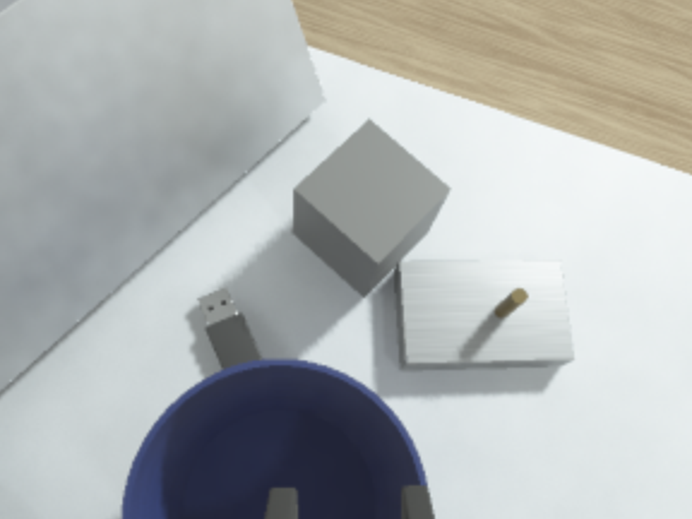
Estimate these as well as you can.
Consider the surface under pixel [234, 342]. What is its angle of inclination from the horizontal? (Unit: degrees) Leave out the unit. 0
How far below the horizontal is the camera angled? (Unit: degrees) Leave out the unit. 68
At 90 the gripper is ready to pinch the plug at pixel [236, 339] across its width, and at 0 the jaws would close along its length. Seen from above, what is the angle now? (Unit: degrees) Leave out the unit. 66
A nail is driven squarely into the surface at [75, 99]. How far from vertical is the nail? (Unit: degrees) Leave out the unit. 63
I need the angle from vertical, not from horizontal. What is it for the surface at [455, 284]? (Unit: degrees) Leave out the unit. 90
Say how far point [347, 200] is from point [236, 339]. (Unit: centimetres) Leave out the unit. 6.7
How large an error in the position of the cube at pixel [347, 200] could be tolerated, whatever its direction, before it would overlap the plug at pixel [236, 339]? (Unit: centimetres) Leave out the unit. 3.6
